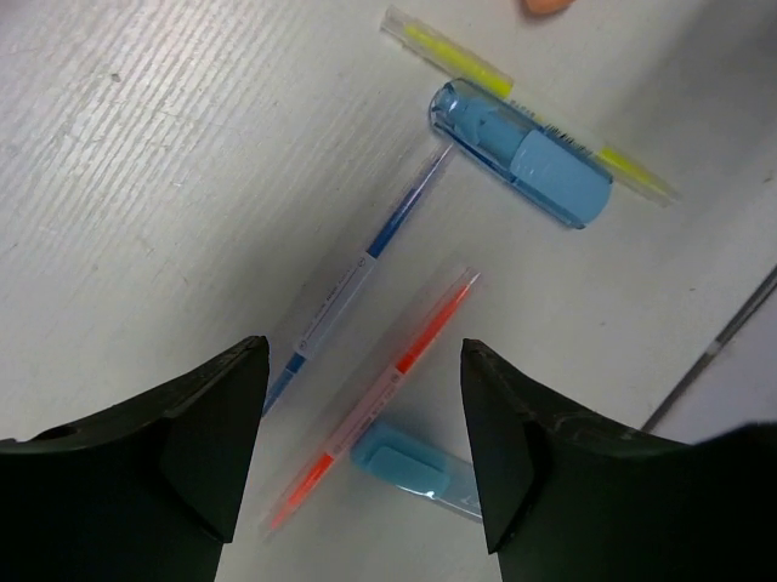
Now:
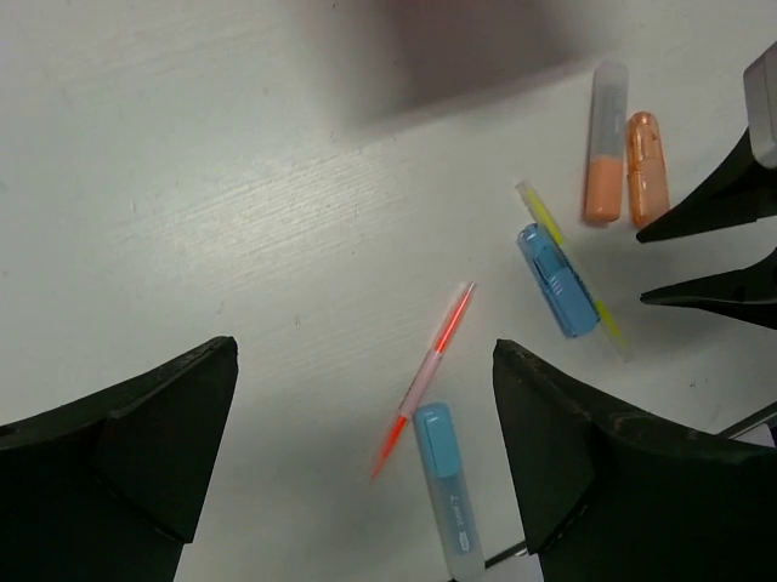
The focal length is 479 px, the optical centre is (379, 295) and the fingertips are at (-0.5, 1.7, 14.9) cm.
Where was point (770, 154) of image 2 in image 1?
out of view
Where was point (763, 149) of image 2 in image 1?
out of view
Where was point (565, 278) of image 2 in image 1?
[536, 150]
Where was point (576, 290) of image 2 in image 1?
[560, 158]
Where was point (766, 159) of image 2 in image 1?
out of view
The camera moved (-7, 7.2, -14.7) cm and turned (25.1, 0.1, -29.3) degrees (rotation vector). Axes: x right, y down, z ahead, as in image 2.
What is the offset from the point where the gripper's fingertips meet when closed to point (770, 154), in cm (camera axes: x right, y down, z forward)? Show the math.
In image 1: out of view, so can't triangulate
Estimated depth: about 15.9 cm
Right of the camera: about 13.2 cm
Down from the camera: about -4.8 cm
Offset = (right, down, depth) - fingertips = (13.2, -4.8, 15.9) - (-0.5, 1.7, 14.9) = (13.7, -6.5, 1.0) cm
Between the fingers? no
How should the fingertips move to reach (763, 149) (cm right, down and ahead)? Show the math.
In image 1: out of view, so can't triangulate
Estimated depth: about 16.2 cm
Right of the camera: about 13.2 cm
Down from the camera: about -5.0 cm
Offset = (right, down, depth) - fingertips = (13.2, -5.0, 16.2) - (-0.5, 1.7, 14.9) = (13.7, -6.7, 1.3) cm
Between the fingers? no
